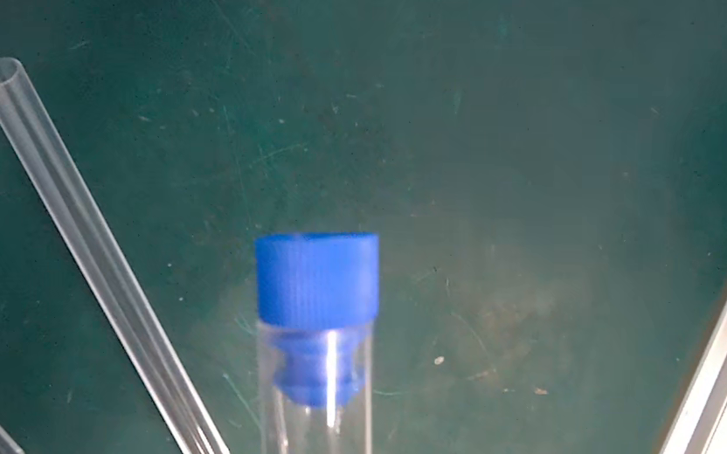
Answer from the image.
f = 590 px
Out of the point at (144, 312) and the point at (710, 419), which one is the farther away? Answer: point at (710, 419)
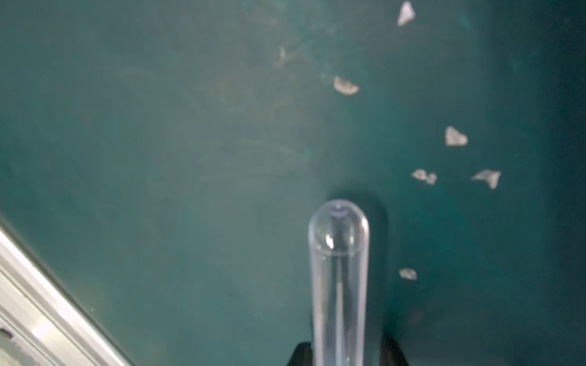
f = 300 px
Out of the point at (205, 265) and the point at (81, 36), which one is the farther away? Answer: point at (205, 265)
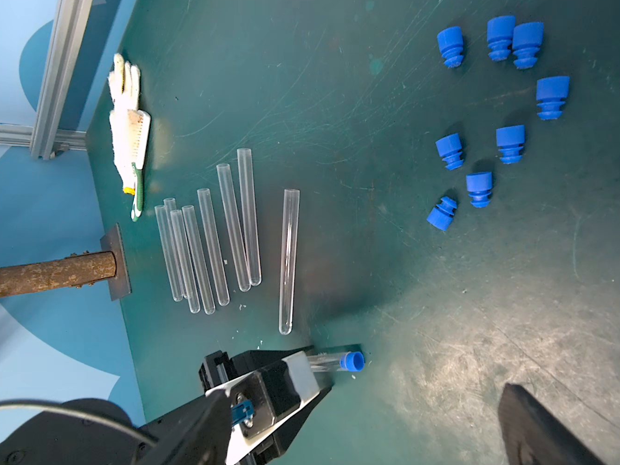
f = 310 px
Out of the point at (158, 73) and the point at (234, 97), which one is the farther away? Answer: point at (158, 73)
